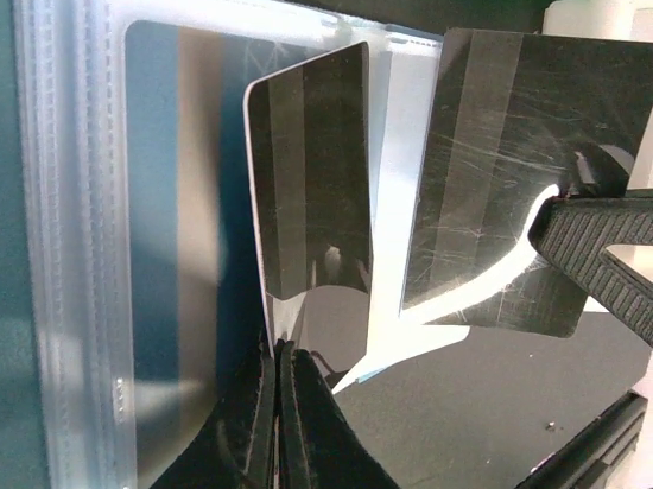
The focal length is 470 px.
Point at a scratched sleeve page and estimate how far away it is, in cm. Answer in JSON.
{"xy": [540, 115], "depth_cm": 12.2}
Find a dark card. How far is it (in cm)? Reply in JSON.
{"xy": [305, 112], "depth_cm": 8.8}
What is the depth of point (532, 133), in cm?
12.4
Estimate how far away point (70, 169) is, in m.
0.076
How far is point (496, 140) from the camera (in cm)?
12.5
